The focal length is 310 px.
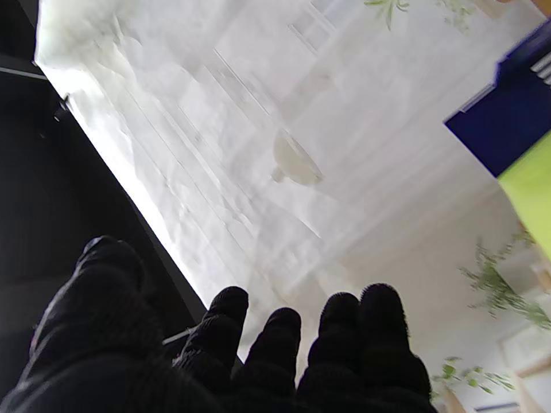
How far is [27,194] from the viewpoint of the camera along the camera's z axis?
239.7 centimetres

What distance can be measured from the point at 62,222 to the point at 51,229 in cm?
12.3

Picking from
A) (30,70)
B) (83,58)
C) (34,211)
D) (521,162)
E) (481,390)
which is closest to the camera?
(521,162)

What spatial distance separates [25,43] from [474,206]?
12.677 feet

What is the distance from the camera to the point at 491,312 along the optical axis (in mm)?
613

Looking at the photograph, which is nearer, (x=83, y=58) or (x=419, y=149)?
(x=419, y=149)

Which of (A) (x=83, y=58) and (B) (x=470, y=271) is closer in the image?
(B) (x=470, y=271)

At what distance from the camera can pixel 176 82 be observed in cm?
78.4

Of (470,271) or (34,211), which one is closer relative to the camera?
(470,271)

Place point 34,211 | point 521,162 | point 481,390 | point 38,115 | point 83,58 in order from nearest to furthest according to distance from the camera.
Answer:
point 521,162 → point 481,390 → point 83,58 → point 34,211 → point 38,115

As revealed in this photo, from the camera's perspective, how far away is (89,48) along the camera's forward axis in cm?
92.1

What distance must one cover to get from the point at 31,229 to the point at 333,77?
257.7cm

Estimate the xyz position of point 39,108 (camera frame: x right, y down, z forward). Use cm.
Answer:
(-232.2, -97.2, 291.5)

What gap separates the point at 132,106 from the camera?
0.873 metres

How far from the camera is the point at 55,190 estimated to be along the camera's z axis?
2.597 metres

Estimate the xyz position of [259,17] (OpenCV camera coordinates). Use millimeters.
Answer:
(-36, -396, 673)

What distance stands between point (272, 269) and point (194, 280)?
27.7 cm

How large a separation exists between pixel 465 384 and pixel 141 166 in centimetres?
94.6

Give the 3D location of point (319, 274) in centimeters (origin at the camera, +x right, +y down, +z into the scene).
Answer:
(9.5, 15.1, 70.0)

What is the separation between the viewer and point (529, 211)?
224 millimetres

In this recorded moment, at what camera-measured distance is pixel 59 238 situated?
232.5 centimetres

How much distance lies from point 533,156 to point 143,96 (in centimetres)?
84.6

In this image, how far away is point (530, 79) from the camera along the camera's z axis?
1.001 feet
